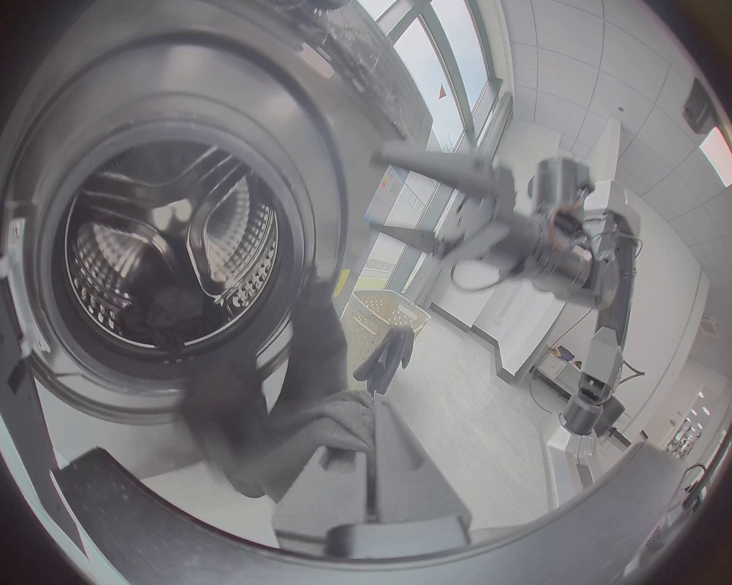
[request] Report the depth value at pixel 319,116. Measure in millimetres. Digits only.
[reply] 161
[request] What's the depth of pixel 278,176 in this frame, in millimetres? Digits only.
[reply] 177
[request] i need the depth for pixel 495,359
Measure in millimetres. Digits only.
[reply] 1828
